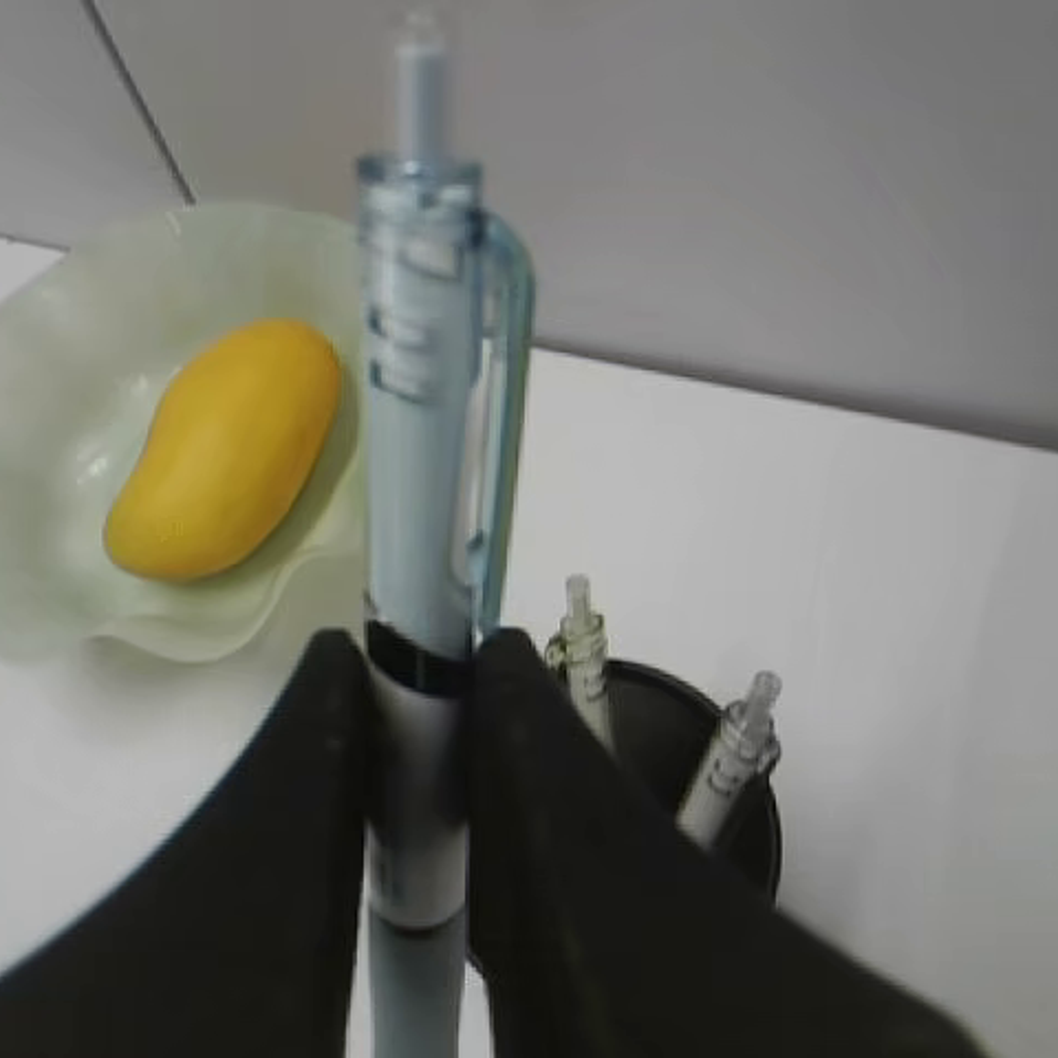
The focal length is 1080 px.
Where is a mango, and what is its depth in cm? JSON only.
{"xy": [241, 424], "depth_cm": 40.3}
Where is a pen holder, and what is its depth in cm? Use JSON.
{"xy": [662, 717], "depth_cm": 26.8}
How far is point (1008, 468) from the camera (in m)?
0.38
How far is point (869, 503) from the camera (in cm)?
37.9
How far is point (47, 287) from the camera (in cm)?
46.8
